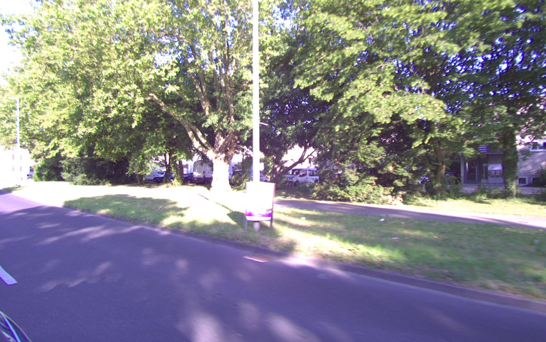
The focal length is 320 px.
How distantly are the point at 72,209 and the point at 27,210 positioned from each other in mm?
1547

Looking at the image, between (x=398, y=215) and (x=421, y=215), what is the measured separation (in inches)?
28.4

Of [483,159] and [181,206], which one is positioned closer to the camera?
[181,206]

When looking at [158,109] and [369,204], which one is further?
[158,109]

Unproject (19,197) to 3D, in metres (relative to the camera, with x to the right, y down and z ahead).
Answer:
(-15.20, 1.52, 19.14)

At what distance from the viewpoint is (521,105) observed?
43.2 feet

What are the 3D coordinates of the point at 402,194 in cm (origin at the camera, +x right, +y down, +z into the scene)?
(614, 107, 1546)

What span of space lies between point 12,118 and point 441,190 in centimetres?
4487

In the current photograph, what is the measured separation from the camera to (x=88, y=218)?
33.6 ft

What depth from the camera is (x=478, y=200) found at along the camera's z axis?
14644 millimetres

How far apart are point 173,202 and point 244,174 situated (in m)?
13.3

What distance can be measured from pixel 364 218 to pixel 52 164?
2350 inches

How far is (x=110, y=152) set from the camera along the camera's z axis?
97.6 feet

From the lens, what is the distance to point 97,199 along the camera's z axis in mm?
14344

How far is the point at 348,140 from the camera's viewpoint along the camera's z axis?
51.7 ft

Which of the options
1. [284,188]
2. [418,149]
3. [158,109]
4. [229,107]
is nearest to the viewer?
[418,149]

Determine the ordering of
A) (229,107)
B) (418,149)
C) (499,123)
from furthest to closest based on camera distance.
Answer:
(229,107), (418,149), (499,123)

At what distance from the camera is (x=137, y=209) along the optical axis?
1089cm

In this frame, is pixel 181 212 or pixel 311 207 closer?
pixel 181 212

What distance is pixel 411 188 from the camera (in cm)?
1521

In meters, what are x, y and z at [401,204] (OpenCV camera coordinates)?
(5.44, 1.35, 13.72)

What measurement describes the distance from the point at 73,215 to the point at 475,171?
3420 centimetres

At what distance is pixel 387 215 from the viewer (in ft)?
30.2
